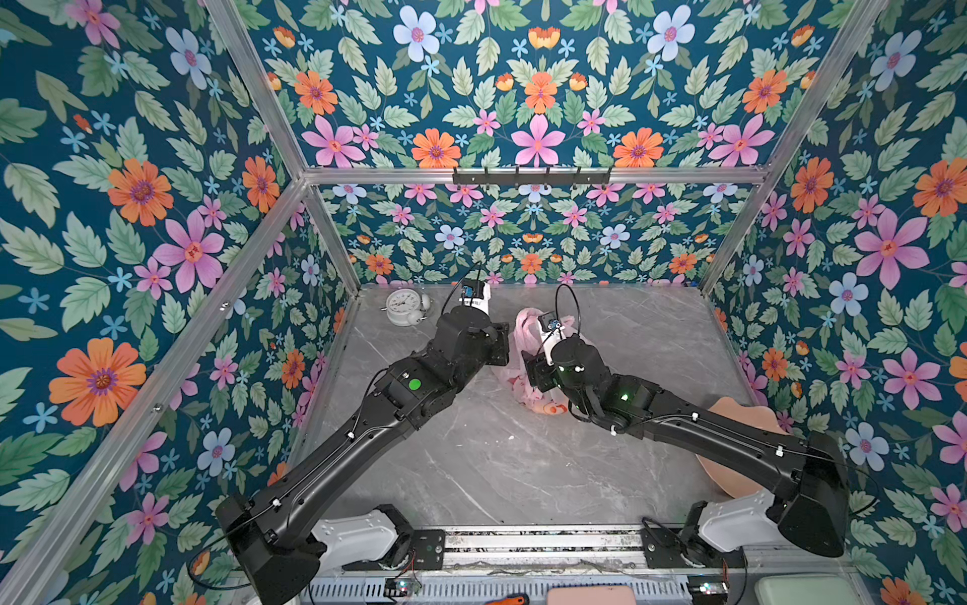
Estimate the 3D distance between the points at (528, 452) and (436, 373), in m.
0.471
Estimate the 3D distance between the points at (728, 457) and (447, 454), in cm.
62.2
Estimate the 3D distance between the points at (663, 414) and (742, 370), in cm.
75.0
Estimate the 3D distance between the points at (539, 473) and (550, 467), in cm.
3.0
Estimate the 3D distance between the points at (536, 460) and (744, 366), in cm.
68.9
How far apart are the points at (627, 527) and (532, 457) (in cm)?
24.7
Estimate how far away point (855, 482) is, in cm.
73.0
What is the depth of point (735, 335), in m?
1.129
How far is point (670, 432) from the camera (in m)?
0.503
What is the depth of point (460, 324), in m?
0.485
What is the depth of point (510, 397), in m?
0.969
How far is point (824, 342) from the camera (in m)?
0.814
